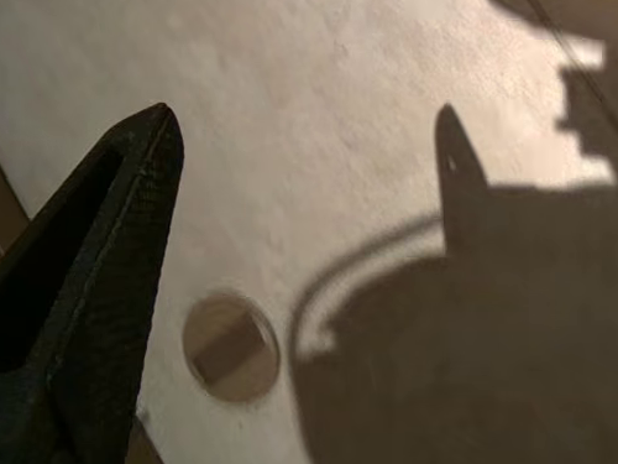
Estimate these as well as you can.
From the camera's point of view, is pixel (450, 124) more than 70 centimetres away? no
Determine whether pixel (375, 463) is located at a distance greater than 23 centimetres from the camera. yes
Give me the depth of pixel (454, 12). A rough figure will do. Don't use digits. thirty-one centimetres
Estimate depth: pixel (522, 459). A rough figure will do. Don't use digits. thirty-four centimetres
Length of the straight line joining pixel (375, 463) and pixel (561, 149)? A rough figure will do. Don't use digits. seventeen centimetres
